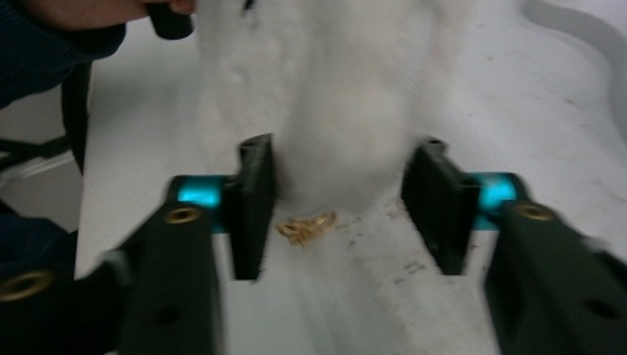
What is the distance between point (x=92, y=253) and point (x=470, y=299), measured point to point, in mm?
Roughly 198 millimeters in a straight line.
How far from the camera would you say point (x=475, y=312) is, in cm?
That's 12.9 centimeters.
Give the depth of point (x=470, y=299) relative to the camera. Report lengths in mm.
Roughly 132 millimeters from the viewpoint.
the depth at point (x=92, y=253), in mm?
I'd say 182 millimeters.
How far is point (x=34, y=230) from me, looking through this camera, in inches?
Somewhere near 8.6 inches.
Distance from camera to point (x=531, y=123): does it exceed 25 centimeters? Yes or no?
no
